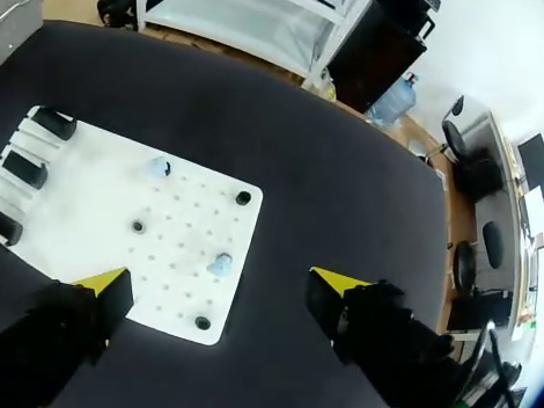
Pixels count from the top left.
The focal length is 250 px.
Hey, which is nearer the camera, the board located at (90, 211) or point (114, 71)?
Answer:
The board located at (90, 211).
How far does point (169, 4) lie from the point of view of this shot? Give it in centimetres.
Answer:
110.0cm.
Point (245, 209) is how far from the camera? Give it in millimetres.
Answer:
238mm.
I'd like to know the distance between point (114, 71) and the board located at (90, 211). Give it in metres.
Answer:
0.189m.
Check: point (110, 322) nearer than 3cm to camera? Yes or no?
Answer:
No.
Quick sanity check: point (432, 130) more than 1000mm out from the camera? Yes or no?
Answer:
Yes.
